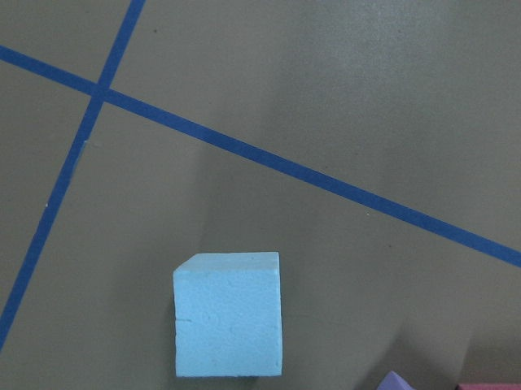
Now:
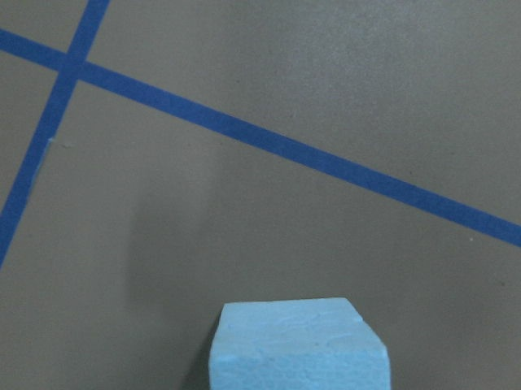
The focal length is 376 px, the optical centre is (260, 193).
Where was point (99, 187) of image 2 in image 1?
[116, 173]
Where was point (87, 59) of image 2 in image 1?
[110, 88]
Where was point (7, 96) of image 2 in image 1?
[58, 112]
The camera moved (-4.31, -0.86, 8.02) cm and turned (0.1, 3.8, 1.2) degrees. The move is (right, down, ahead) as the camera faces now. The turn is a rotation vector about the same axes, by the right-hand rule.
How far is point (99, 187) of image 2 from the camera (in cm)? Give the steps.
In image 1: (116, 173)
Lens distortion: small
With the camera's turn undone = (116, 173) rotated by (-0.1, -3.8, -1.2) degrees = (86, 176)
Disparity in x = 86 - 99 = -13 px
Pixels from centre = 86 - 260 = -174 px
Depth = (focal length * move right - pixels from centre * move ahead) / disparity = (376 * (-4.31) - (-174) * 8.02) / (-13) = (-1620.56 - (-1395.48)) / (-13) = -225.08 / (-13) = 17.3 cm
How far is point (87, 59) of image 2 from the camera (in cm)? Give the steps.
In image 1: (110, 88)
Lens distortion: small
With the camera's turn undone = (110, 88) rotated by (-0.1, -3.8, -1.2) degrees = (78, 89)
Disparity in y = 89 - 59 = 30 px
Pixels from centre = 89 - 193 = -104 px
Depth = (focal length * move down - pixels from centre * move ahead) / disparity = (376 * (-0.86) - (-104) * 8.02) / 30 = (-323.36 - (-834.08)) / 30 = 510.72 / 30 = 17.0 cm
